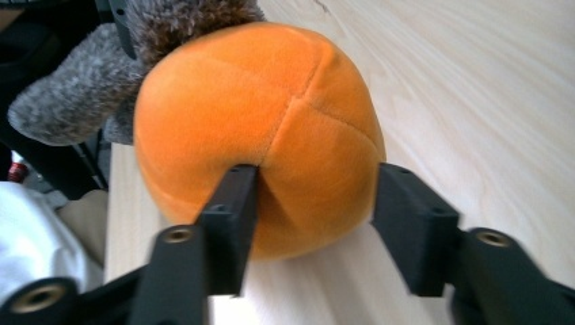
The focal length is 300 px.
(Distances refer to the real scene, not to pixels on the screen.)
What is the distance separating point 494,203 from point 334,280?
0.356 ft

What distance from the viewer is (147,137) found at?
0.321 feet

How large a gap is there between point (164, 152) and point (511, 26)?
0.33 metres

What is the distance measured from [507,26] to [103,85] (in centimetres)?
33.8

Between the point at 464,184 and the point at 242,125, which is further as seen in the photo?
the point at 464,184

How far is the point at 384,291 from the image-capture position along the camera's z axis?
161mm

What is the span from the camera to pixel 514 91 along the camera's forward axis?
0.23 m

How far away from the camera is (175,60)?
114mm

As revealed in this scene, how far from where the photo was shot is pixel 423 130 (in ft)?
0.72

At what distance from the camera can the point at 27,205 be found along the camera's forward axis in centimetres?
30.3

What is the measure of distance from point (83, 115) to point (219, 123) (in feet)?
0.33

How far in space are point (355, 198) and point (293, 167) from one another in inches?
1.15

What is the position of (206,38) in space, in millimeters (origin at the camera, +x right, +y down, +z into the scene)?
(-32, -49, 116)

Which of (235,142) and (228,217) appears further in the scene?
(235,142)

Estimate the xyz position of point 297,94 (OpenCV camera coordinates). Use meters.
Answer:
(0.003, -0.021, 0.092)

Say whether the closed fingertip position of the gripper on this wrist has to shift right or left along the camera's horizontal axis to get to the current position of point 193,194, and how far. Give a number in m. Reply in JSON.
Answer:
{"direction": "left", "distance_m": 0.042}

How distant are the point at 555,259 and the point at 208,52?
201mm

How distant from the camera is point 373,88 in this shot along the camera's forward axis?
258 millimetres

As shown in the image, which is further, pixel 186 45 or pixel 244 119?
pixel 186 45

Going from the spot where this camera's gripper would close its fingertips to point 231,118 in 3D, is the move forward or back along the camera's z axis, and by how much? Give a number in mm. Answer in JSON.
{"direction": "back", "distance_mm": 21}

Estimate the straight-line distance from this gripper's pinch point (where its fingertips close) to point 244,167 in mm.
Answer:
29

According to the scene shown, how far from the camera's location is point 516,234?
0.543ft

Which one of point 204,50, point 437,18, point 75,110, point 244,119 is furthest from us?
point 437,18

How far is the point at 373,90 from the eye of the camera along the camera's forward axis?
25.7 centimetres

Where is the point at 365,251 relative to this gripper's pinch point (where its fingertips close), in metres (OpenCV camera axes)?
(0.038, 0.047, 0.063)

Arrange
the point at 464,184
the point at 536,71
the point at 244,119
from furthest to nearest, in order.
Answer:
1. the point at 536,71
2. the point at 464,184
3. the point at 244,119

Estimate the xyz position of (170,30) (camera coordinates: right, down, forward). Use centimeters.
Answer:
(-4.7, -5.3, 11.8)
